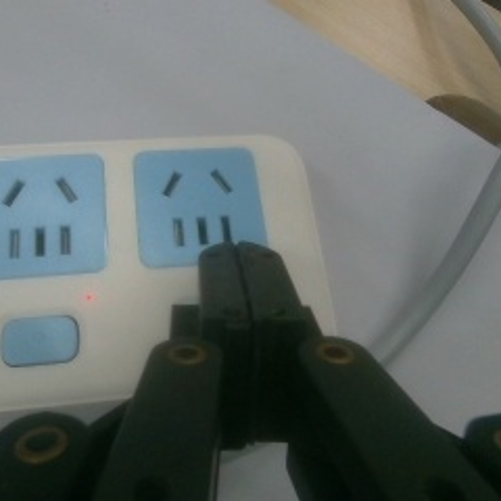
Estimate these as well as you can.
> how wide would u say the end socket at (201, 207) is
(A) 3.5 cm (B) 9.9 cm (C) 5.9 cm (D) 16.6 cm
(A) 3.5 cm
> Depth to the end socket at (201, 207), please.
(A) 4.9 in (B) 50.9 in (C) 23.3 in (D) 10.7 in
(A) 4.9 in
